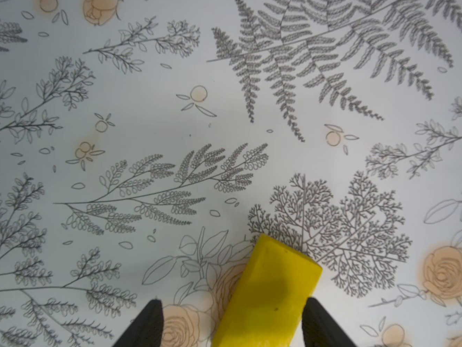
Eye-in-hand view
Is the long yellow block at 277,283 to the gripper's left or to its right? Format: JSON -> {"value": "right"}
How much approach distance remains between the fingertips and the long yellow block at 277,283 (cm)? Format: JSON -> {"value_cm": 1.3}
